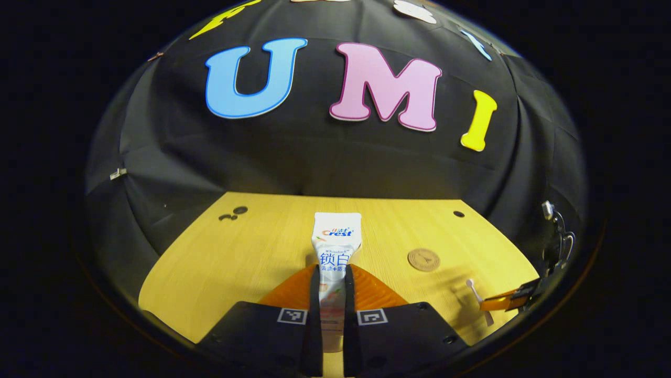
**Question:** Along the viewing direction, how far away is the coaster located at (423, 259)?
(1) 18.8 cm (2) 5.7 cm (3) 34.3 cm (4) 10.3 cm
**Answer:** (3)

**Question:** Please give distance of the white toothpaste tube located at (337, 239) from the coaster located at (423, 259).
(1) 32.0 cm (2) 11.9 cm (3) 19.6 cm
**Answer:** (1)

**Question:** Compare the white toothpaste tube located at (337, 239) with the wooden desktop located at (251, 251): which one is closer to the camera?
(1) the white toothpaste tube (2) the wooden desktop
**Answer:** (1)

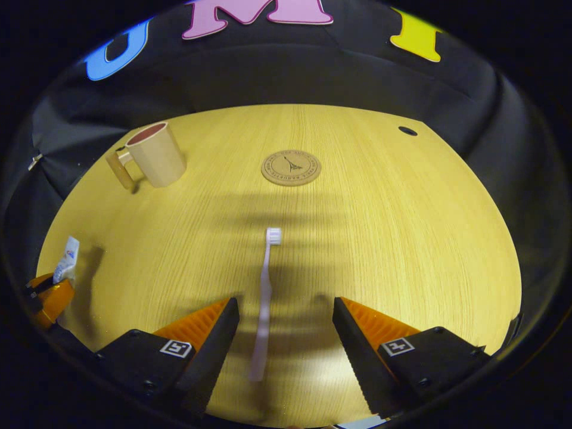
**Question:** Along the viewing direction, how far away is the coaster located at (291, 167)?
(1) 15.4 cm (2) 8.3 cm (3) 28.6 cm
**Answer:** (3)

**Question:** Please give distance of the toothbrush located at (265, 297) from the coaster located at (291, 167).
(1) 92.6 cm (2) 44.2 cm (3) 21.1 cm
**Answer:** (3)

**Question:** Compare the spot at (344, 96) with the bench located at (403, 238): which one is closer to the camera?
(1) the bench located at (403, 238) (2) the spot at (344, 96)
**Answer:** (1)

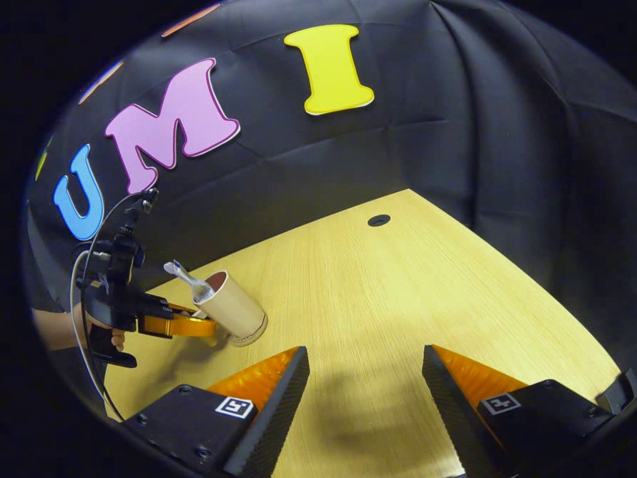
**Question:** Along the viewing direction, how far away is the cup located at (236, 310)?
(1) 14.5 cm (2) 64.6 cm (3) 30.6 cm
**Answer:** (3)

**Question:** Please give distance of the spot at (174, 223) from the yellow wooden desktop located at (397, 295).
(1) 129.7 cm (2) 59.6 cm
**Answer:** (2)

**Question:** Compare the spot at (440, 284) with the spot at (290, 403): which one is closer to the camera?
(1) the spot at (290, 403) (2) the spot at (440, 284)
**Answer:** (1)

